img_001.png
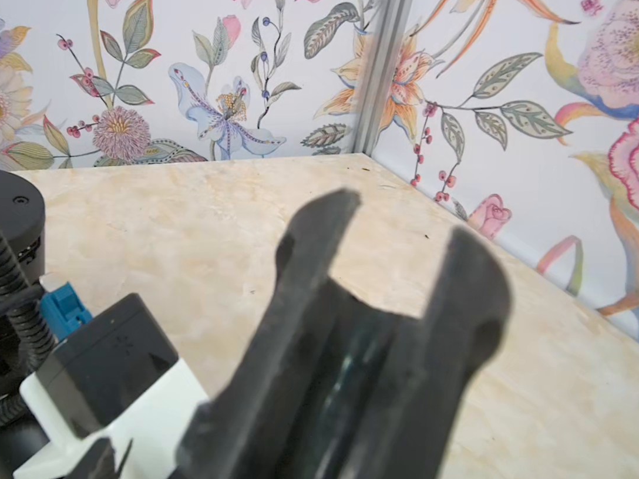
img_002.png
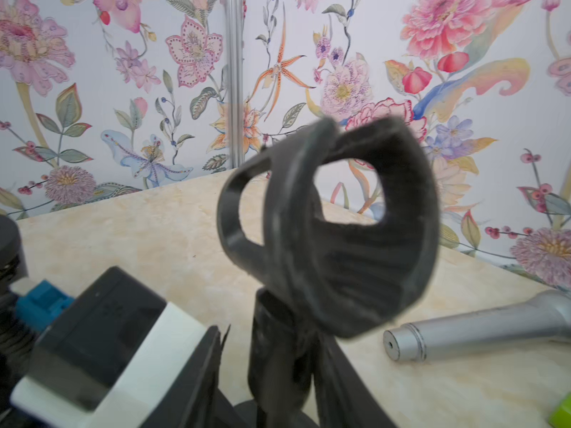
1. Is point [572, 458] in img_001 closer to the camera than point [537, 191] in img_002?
yes
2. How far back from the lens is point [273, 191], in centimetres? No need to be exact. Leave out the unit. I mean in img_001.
57
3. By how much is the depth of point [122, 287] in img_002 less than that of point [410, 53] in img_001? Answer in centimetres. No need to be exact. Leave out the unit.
61
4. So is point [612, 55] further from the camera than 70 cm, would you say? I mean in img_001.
no
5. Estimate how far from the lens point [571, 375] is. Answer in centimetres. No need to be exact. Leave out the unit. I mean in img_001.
39
